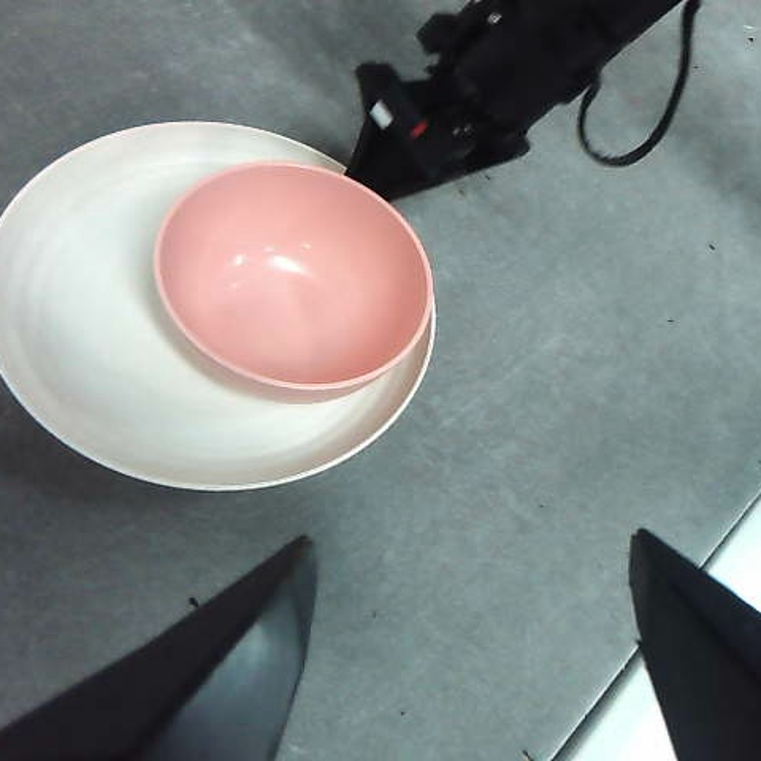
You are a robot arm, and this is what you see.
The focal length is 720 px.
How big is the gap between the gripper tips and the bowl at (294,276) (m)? approx. 0.272 m
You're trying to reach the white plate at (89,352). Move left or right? left
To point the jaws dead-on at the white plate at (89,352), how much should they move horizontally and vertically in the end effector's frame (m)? 0.167 m left, 0.026 m down
